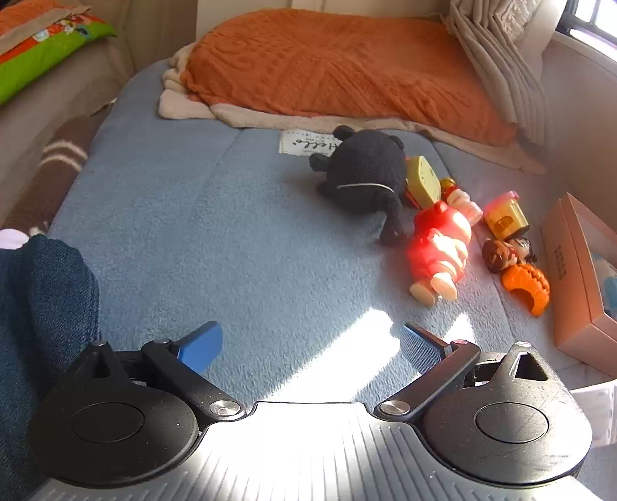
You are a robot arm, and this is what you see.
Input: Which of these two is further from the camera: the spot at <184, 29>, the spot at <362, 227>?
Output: spot at <184, 29>
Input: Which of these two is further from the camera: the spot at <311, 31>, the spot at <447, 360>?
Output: spot at <311, 31>
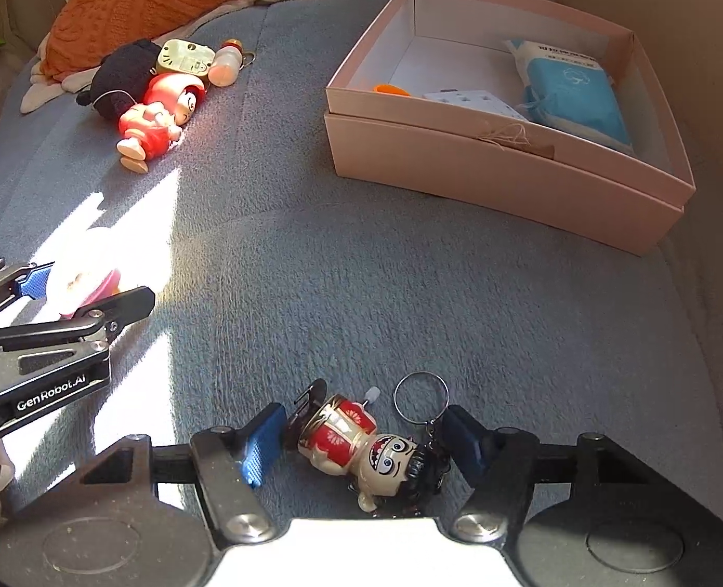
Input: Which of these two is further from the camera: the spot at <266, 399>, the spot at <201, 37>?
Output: spot at <201, 37>
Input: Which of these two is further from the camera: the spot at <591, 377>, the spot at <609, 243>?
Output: spot at <609, 243>
